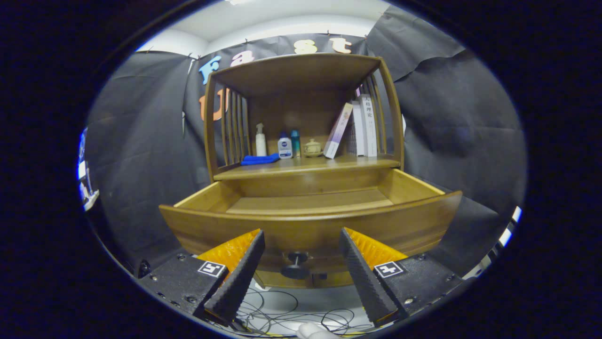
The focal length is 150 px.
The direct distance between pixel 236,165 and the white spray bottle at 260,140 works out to 7.7 inches.
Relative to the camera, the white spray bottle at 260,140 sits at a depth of 27.1 inches.
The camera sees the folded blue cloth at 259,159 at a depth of 24.1 inches.
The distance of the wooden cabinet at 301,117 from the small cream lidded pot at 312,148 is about 7.9 inches.
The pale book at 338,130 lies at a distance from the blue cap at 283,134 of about 11.0 inches.
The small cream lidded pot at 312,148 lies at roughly 26.3 inches from the camera.
